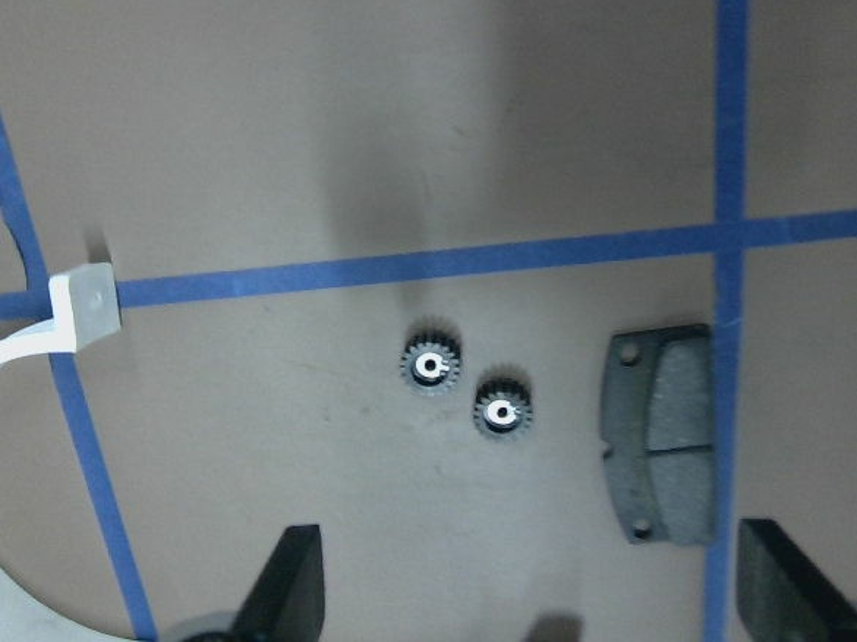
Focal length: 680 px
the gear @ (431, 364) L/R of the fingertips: left
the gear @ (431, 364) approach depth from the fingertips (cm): 8.8
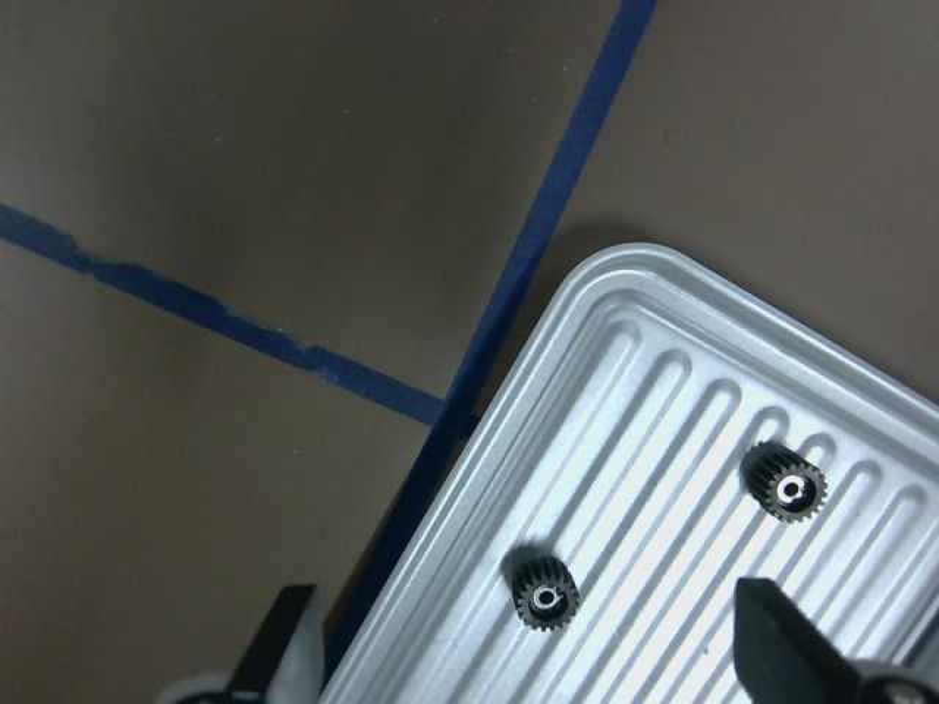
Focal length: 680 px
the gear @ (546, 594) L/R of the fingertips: right
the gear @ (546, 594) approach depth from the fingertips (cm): 6.7
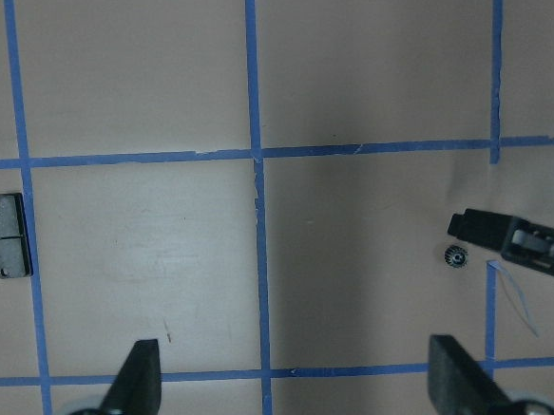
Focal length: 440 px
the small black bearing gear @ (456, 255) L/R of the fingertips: right
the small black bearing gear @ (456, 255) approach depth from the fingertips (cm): 29.6
